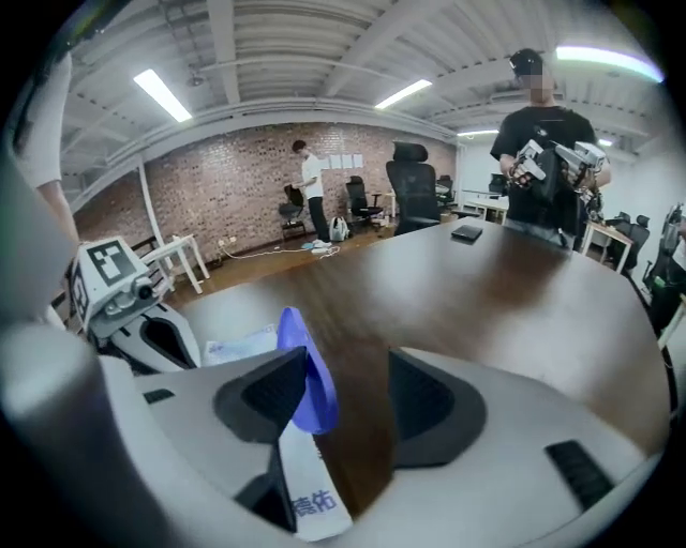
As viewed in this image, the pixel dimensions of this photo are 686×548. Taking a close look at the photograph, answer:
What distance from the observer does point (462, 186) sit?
14.698 feet

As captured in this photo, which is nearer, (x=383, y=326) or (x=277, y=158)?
(x=383, y=326)

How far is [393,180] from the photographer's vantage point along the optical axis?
40.92 inches

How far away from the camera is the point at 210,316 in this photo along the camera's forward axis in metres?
0.27

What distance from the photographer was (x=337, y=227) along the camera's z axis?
2.91 meters

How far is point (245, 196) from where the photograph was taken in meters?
2.72

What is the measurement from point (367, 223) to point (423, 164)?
9.049 feet

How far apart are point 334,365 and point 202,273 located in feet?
11.44

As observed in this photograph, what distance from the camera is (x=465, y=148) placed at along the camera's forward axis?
3.83 m

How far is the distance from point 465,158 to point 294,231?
5931 mm

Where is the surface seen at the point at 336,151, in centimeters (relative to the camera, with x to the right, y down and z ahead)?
(-16.3, -263.0, 313.1)

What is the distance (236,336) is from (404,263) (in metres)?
0.36

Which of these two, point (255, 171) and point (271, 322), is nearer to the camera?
point (271, 322)

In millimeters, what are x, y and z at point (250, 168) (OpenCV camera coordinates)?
(-1788, -1938, 2554)

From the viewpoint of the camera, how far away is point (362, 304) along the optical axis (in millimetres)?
262

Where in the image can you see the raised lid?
(318, 400)

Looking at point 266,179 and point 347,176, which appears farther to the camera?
point 347,176

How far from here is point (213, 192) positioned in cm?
239.2
